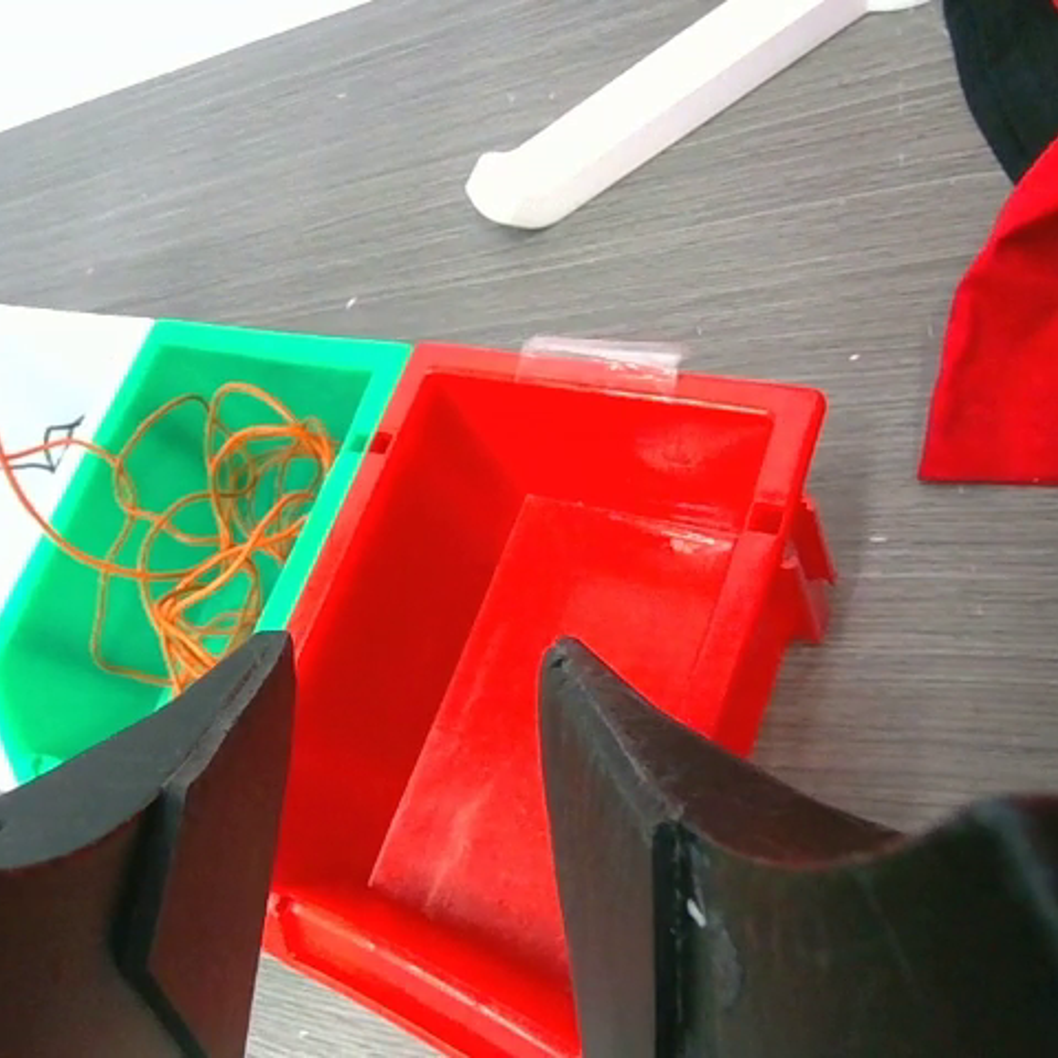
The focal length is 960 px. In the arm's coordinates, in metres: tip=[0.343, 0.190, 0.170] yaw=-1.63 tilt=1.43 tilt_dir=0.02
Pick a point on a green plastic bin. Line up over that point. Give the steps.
Green plastic bin: at (60, 704)
Going straight down, the gripper lands at: (673, 851)
Error right in the image: about -0.199 m
Error up in the image: about 0.062 m
Image right, in the arm's axes = (cos(yaw), sin(yaw)) = (cos(-1.63), sin(-1.63)) = (-0.059, -0.998)
Image up, in the arm's axes = (-sin(yaw), cos(yaw)) = (0.998, -0.059)
Move = error right * image right + error up * image up = -0.199 * (-0.059, -0.998) + 0.062 * (0.998, -0.059) = (0.074, 0.195) m
Goal = tip + move = (0.343, 0.190) + (0.074, 0.195) = (0.417, 0.385) m
Length of the move = sqrt(0.074^2 + 0.195^2) = 0.209 m
Lined up already (within 0.02 m)? 0.209 >= 0.02, so no
